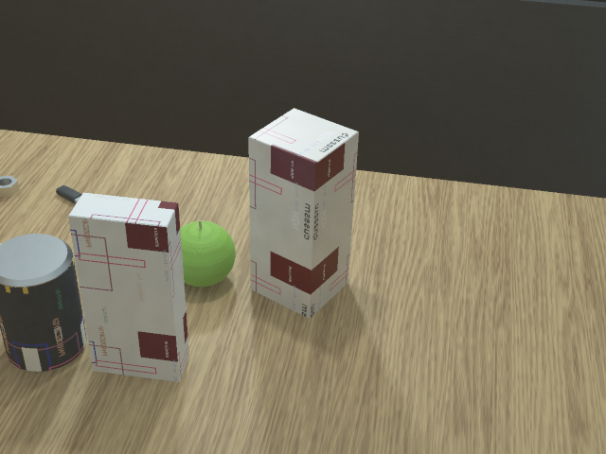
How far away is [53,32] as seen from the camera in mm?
1339

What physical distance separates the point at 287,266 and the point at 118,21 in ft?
2.04

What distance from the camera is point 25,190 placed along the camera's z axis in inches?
41.41

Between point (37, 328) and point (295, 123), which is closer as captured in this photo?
point (37, 328)

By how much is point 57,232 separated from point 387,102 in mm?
549

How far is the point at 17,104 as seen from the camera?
4.682 feet

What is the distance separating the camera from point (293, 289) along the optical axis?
2.863 feet

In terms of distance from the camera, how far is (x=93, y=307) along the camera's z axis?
2.515 ft

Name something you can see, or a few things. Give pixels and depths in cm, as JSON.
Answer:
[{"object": "plug", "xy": [68, 194], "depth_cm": 103.2}, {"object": "can", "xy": [40, 303], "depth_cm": 76.1}]

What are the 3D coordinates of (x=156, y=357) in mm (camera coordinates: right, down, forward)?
(-131, 118, 791)

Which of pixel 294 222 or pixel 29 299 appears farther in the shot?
pixel 294 222

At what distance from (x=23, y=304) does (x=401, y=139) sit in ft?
2.39

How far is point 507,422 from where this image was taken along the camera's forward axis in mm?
777

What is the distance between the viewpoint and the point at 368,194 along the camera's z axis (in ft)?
3.49

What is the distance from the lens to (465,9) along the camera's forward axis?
1.21m

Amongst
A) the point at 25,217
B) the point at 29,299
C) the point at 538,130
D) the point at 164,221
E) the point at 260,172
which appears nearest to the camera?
the point at 164,221

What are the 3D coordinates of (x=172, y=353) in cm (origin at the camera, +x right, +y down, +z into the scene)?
(-11.6, 11.2, 78.4)

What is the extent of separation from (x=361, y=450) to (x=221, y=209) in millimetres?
381
